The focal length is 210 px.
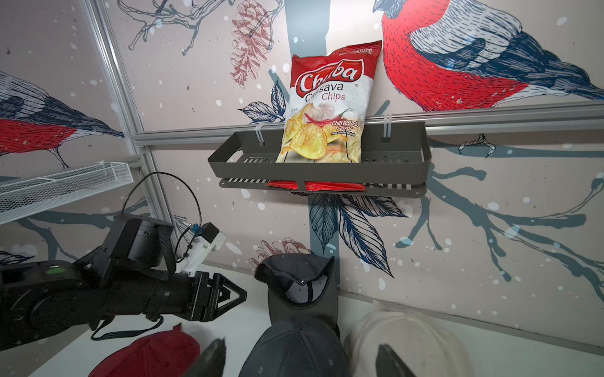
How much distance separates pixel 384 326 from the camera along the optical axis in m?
0.376

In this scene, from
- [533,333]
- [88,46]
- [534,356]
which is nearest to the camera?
[534,356]

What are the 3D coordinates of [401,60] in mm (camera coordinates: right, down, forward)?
(192, -227, 411)

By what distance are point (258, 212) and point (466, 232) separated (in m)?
0.536

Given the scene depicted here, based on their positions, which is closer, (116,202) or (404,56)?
(404,56)

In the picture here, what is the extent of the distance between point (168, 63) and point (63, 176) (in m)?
0.367

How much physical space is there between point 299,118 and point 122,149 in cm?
61.9

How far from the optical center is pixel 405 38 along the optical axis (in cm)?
39.7

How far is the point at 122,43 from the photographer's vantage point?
0.599 metres

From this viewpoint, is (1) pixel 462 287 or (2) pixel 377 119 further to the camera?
(1) pixel 462 287

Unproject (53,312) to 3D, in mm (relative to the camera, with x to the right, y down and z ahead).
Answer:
(-258, 122, 219)

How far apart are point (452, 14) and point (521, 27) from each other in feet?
0.340

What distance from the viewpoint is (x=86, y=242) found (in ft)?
1.952

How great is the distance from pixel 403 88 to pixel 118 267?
0.546 meters

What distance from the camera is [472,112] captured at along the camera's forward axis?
1.172 feet

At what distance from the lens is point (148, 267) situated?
298 millimetres

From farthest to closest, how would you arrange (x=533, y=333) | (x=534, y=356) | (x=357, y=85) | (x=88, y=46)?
(x=88, y=46) > (x=533, y=333) > (x=534, y=356) > (x=357, y=85)

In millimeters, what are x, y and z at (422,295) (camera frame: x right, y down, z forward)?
(305, 261, 542)

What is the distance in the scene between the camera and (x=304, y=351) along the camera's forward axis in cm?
32.6

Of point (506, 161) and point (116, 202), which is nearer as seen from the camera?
point (506, 161)

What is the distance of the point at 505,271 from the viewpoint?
0.467 meters

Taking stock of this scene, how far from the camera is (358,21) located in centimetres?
41.3

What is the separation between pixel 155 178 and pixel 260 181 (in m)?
0.526
